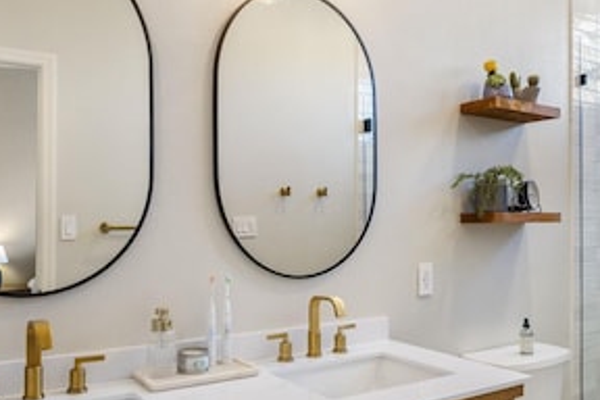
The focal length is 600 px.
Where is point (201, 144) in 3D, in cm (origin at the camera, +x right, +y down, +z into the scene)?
(-29, -16, 171)

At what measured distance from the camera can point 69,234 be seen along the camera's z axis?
1.48 meters

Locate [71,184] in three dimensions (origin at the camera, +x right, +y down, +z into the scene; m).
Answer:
(-0.58, -0.04, 1.49)

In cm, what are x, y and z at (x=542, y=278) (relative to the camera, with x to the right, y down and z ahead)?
(103, 34, 258)

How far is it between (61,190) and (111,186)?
126 mm

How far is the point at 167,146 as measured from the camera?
1.65 meters

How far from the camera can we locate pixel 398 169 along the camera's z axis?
214cm

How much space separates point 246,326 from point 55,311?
558mm

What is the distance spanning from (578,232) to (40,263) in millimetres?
2270

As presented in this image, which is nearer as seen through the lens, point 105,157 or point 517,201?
point 105,157

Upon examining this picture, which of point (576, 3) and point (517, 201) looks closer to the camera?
point (517, 201)

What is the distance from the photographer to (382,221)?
82.0 inches

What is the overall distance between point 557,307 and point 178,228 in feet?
5.91

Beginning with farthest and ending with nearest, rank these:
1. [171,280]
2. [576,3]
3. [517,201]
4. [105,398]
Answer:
1. [576,3]
2. [517,201]
3. [171,280]
4. [105,398]

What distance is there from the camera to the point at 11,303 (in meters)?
1.41

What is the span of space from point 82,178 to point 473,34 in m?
1.63

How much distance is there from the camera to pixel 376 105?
2.09 metres

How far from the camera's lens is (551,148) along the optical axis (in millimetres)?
2651

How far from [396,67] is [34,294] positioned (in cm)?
142

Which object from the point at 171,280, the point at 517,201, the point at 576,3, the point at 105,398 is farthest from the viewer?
the point at 576,3

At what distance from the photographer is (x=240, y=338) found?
1.73m

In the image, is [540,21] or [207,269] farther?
[540,21]

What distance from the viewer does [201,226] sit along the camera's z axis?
1.70 metres
